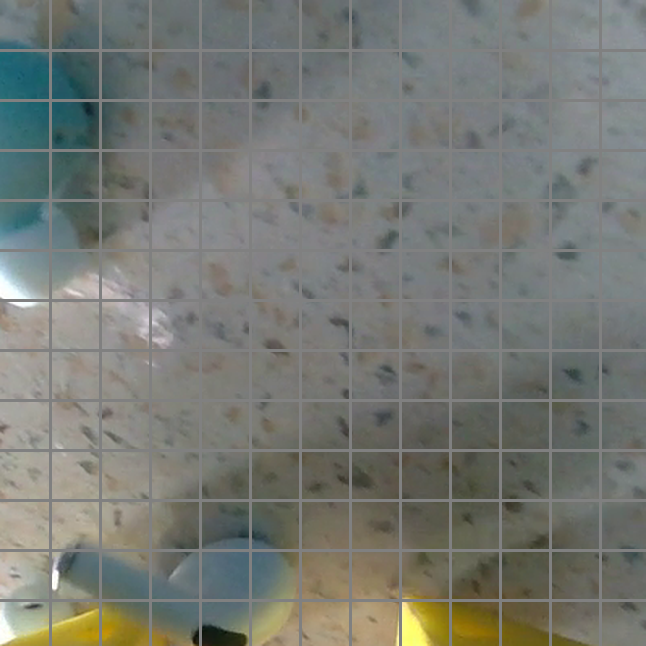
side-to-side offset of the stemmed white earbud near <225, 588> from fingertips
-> left: 8 millimetres
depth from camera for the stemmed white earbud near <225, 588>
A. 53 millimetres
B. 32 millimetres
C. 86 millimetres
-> C
